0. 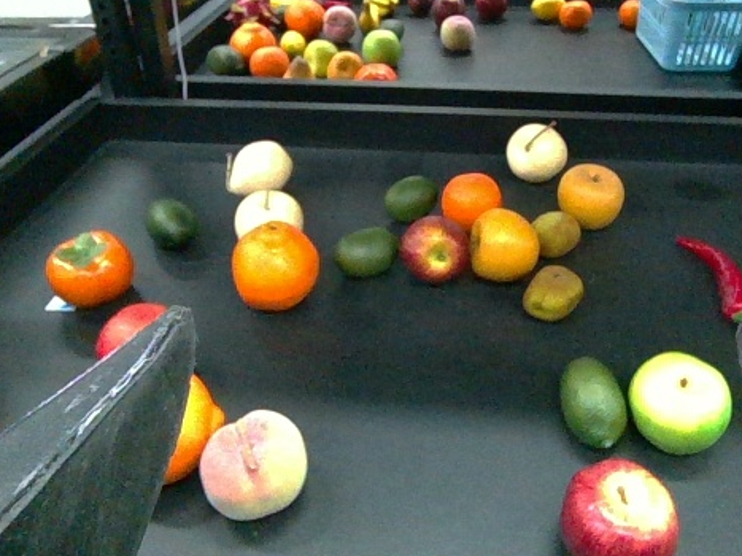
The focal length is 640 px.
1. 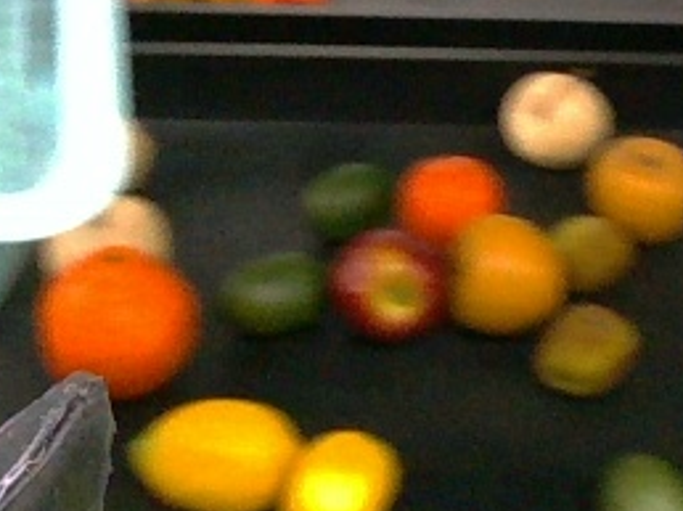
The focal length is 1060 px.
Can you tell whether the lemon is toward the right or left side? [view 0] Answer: Right
